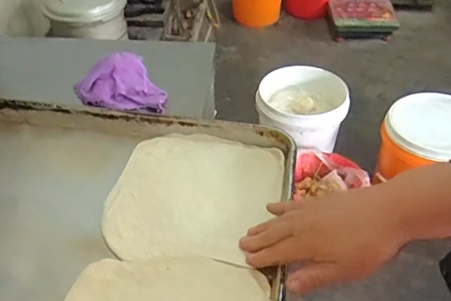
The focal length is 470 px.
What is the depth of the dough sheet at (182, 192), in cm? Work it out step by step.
Endpoints: (106, 200), (280, 200)
Real size ≈ 19.9 cm
Size in pixels = 280 − 106 = 174 px
Distance from the camera = focal length × real size / size in pixels = 470 × 19.9 / 174 = 53.8 cm
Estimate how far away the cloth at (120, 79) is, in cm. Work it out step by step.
Endpoints: (74, 89), (167, 94)
Real size ≈ 17.2 cm
Size in pixels = √((167 − 74)² + (94 − 89)²) = 93 px
Distance from the camera = focal length × real size / size in pixels = 470 × 17.2 / 93 = 86.9 cm
